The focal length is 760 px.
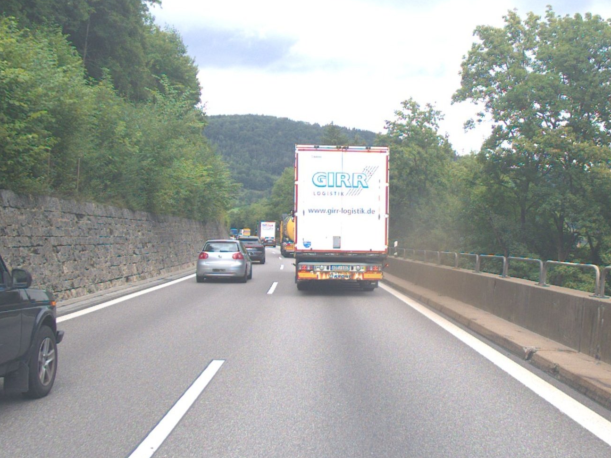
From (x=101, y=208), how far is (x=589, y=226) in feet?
55.9

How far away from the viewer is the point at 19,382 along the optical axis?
661 centimetres

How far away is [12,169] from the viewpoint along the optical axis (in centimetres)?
1652

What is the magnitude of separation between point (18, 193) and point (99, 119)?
307 inches

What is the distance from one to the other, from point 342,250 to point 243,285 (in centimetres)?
618

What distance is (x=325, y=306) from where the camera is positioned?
1722 centimetres

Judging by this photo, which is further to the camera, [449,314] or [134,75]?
[134,75]

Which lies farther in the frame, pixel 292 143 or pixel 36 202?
pixel 292 143

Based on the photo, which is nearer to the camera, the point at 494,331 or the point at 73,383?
the point at 73,383

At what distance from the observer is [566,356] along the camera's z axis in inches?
359

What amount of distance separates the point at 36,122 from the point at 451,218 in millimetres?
30422

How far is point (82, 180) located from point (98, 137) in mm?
2236

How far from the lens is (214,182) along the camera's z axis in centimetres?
4947

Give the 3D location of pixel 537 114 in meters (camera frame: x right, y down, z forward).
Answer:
(9.94, -4.67, 32.23)

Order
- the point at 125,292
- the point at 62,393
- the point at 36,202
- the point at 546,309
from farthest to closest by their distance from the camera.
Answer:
the point at 125,292 > the point at 36,202 > the point at 546,309 > the point at 62,393

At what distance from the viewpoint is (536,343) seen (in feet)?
34.0

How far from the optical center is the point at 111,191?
82.0ft

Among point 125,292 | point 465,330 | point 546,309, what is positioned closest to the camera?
point 546,309

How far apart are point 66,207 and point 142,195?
8576 mm

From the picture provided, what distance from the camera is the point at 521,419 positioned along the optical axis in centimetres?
646

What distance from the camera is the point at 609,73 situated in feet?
95.3

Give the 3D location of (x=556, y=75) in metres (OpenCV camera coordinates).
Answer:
(9.75, -5.67, 29.23)

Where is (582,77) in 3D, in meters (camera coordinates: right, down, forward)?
(10.82, -5.63, 29.34)
